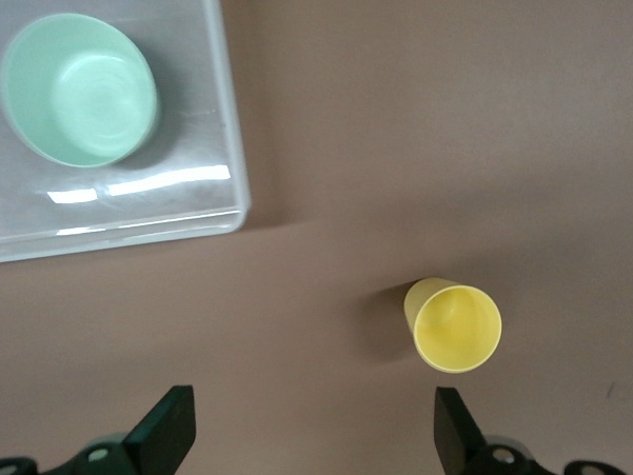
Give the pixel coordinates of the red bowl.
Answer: This photo doesn't show any red bowl.
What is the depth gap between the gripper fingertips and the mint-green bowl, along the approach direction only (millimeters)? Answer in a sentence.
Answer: For the fingertips to be even with the mint-green bowl, the arm must advance 226 millimetres.
